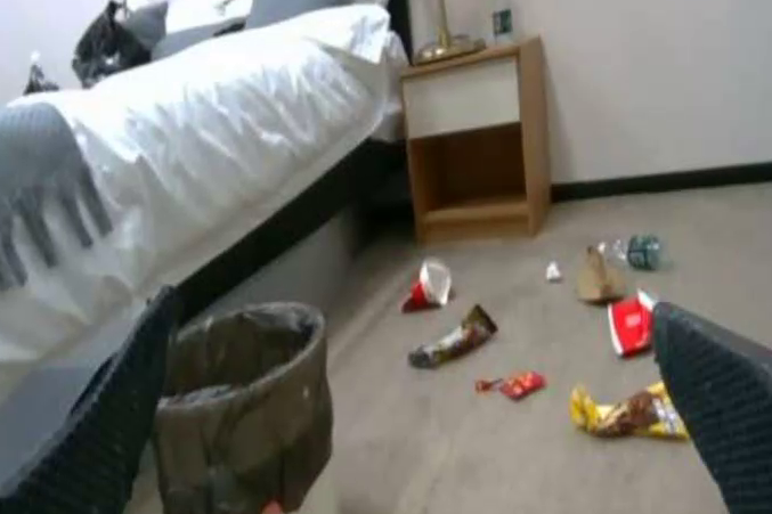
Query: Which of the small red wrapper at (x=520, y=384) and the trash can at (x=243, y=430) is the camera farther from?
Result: The small red wrapper, by depth.
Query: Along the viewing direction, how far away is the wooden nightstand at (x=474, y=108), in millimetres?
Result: 1643 millimetres.
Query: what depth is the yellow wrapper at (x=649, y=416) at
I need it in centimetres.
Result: Somewhere near 85.4 centimetres.
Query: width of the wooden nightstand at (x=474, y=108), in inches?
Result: Around 17.8 inches, I'd say.
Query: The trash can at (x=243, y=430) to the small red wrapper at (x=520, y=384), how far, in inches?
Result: My estimate is 23.0 inches.
